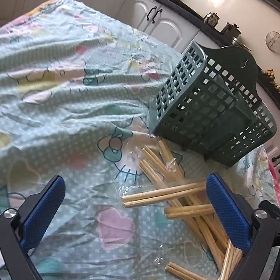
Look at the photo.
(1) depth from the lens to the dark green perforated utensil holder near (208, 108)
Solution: 19.7cm.
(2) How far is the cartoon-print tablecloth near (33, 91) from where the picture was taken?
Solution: 16.7cm.
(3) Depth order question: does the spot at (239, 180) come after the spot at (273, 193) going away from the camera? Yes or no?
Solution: No.
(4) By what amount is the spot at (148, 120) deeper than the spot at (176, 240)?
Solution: 8.9cm.
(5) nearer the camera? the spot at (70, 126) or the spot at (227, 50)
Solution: The spot at (70, 126).
